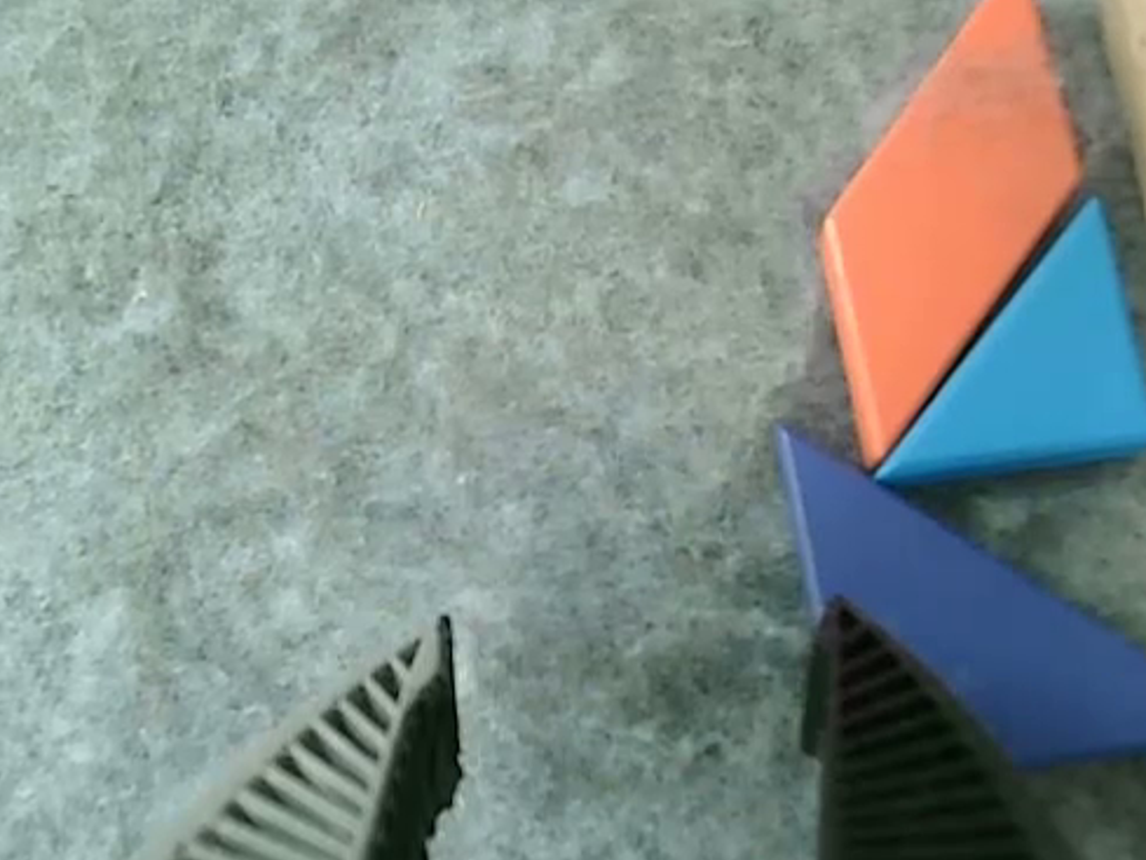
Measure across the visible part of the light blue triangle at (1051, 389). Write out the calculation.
Real size ≈ 2.4 cm
Edges: (981, 335), (1135, 453)
Apparent size = √((1135 − 981)² + (453 − 335)²) = 194 px
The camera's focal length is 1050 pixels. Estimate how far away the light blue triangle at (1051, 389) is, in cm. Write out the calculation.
Distance from the camera = focal length × real size ÷ apparent size = 1050 × 2.4 ÷ 194 = 13.0 cm
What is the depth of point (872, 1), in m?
0.16
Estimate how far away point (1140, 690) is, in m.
0.12
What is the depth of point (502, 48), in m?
0.18
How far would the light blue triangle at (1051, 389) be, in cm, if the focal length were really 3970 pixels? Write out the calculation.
Distance from the camera = focal length × real size ÷ apparent size = 3970 × 2.4 ÷ 194 = 49.1 cm
